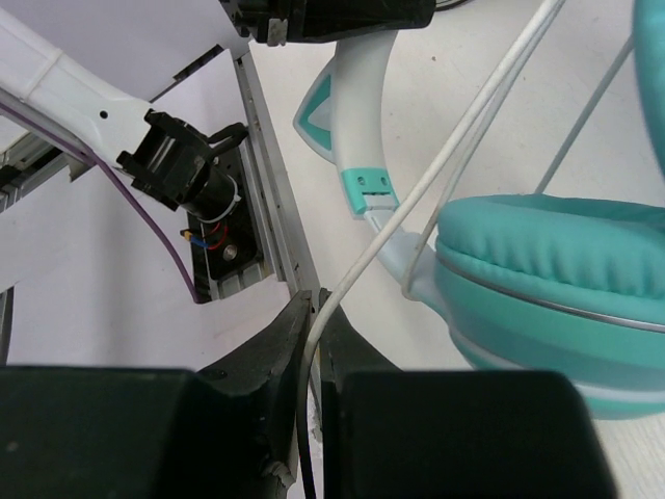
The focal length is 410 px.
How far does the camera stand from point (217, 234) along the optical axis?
19.16 inches

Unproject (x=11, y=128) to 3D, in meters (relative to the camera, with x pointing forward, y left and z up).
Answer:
(0.773, 0.617, 0.244)

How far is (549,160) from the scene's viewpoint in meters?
0.351

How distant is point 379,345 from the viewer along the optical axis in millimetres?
358

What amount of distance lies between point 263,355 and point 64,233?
2.408 feet

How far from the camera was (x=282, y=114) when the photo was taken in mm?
533

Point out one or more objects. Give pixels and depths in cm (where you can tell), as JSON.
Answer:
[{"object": "thin white cable", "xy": [436, 166]}, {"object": "headband", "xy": [358, 125], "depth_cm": 20.1}, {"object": "teal padded cup", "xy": [551, 270], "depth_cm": 10.0}]

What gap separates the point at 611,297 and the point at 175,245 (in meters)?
0.520

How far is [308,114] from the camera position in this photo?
0.221 m

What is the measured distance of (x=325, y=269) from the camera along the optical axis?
1.356ft

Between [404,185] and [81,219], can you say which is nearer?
[404,185]

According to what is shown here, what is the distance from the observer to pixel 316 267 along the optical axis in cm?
41.9

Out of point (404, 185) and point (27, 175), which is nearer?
point (404, 185)

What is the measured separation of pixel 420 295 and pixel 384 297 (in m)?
0.212

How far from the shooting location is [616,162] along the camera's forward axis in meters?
0.326

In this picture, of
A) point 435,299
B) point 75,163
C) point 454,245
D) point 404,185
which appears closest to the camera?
point 454,245

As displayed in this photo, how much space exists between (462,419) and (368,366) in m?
0.049

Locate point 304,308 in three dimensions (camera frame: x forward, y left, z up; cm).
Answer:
(12.2, 0.8, -1.6)
